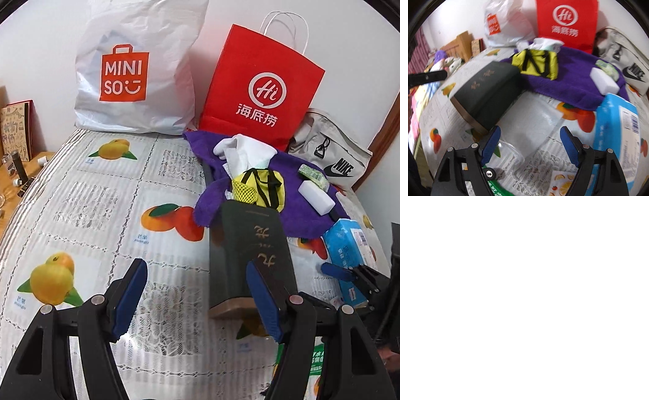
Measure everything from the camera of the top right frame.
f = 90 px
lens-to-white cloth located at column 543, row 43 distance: 22 cm.
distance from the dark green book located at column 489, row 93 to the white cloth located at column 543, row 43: 20 cm.
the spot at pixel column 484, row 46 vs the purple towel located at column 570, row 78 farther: The spot at pixel column 484, row 46.
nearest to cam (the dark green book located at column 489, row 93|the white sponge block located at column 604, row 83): The dark green book.
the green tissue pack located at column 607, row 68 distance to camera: 16 cm.
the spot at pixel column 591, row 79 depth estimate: 20 cm.
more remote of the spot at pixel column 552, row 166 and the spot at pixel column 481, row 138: The spot at pixel column 481, row 138.
